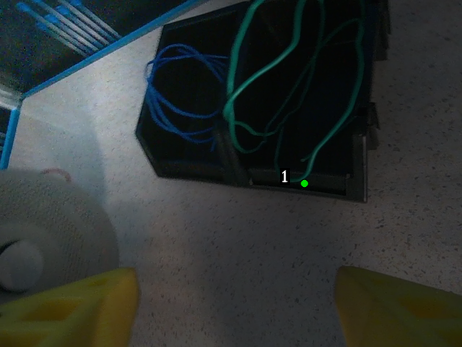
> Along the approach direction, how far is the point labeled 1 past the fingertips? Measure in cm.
approximately 15.4 cm
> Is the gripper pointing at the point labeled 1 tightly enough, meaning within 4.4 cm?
no
